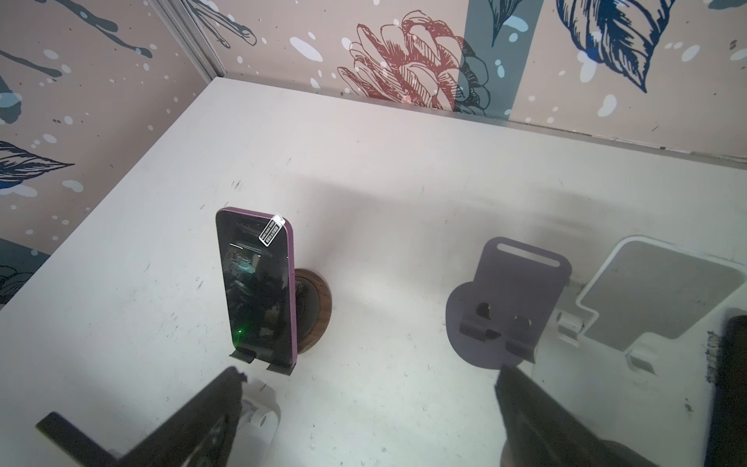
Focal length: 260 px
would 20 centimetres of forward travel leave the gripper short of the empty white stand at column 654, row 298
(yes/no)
No
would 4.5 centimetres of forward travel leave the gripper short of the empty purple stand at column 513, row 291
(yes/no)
Yes
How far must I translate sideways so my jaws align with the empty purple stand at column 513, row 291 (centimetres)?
11.0 to the right
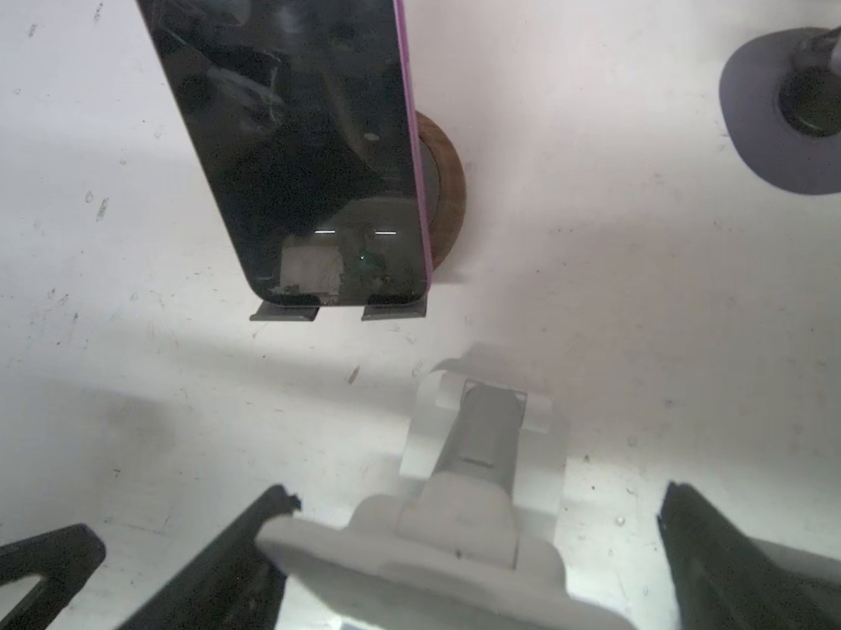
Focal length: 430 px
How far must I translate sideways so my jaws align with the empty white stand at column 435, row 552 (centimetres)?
0.8 to the left
